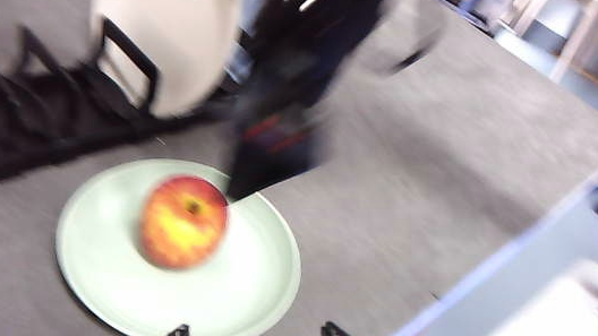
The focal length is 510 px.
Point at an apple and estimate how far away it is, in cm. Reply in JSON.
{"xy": [184, 222], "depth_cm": 39.6}
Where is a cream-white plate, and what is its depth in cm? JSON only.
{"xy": [231, 298], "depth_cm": 43.4}
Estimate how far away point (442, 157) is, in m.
0.664
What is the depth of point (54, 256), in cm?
42.2
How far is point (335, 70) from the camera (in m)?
0.347
